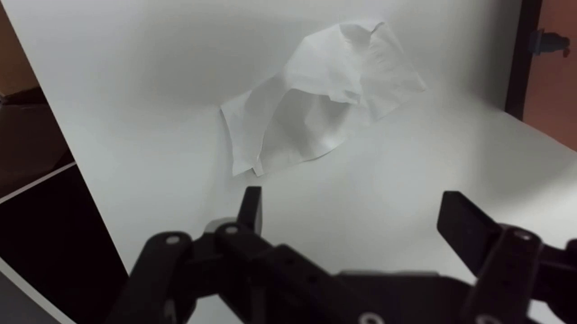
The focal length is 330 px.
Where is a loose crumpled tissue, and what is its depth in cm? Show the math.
Pixel: (324, 67)
Opposite edges: (231, 150), (397, 42)
Size in pixels = √((397 - 231)² + (150 - 42)²) = 198 px
Physical size ≈ 21.6 cm
Distance from the camera = focal length × physical size / size in pixels = 330 × 21.6 / 198 = 36.0 cm
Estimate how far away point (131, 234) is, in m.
0.477
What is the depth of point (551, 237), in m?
0.379
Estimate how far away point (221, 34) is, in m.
0.345
